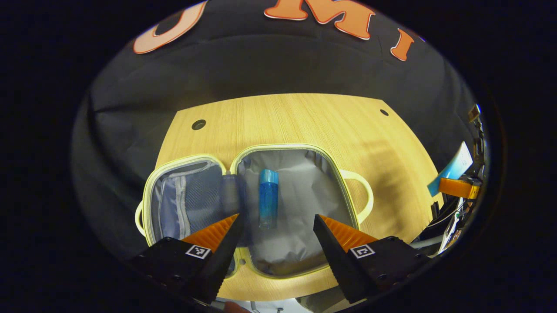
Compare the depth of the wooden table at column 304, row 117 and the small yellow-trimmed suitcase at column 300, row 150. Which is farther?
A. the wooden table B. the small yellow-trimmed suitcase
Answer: A.
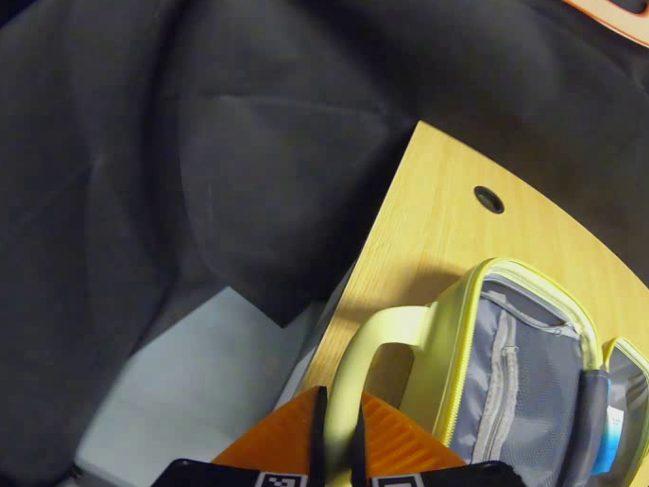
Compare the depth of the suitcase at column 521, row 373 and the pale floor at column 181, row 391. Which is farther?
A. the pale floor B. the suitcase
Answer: A.
